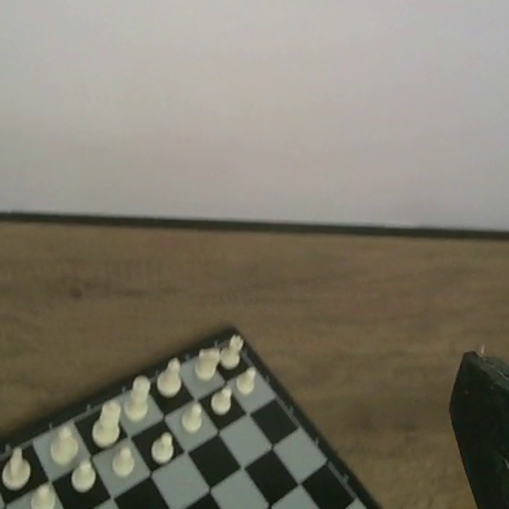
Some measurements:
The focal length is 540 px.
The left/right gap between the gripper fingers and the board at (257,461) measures four centimetres to the right.
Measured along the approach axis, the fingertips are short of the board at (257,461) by twenty-two centimetres.
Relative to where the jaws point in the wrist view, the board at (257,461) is twenty-nine centimetres down.
